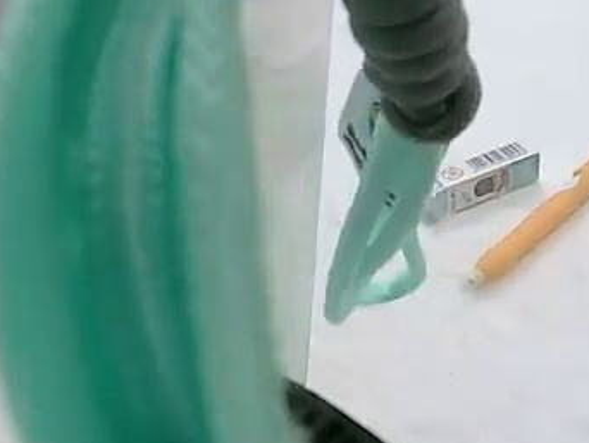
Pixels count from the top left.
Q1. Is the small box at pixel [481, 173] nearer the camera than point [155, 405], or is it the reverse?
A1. Point [155, 405]

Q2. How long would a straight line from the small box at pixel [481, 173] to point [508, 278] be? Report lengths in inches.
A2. Around 2.6 in

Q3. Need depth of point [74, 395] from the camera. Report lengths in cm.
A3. Around 8.3 cm

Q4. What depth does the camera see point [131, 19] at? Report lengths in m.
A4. Around 0.085 m

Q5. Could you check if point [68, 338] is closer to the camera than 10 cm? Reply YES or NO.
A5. YES

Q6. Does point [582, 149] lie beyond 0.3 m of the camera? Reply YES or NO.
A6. YES

